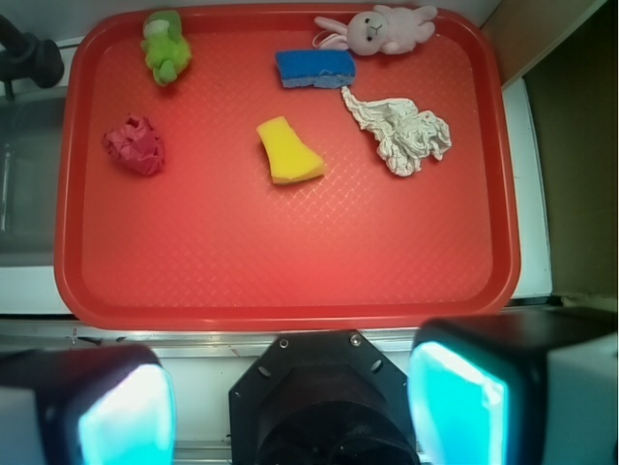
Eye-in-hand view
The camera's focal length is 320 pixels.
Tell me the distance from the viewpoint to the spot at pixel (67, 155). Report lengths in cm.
27.3 centimetres
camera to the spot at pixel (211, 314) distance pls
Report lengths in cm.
27.0 centimetres
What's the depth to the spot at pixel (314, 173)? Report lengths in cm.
26.4 centimetres
